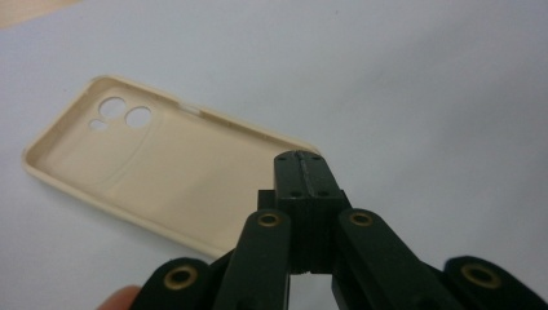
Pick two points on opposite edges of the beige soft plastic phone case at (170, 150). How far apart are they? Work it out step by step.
Real span ~ 8.6 cm
Edge pixels: (139, 225), (189, 106)
Span in the image = sqrt((189 - 139)**2 + (225 - 106)**2) = 129 px
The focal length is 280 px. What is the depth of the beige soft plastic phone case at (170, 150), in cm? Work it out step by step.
Distance from the camera = focal length * real span / span in the image = 280 * 8.6 / 129 = 18.7 cm
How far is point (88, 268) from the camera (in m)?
0.15
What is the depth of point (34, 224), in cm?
15.6
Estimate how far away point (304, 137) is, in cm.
19.3
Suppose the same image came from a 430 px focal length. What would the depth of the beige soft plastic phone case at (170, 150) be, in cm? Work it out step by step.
Distance from the camera = focal length * real span / span in the image = 430 * 8.6 / 129 = 28.7 cm
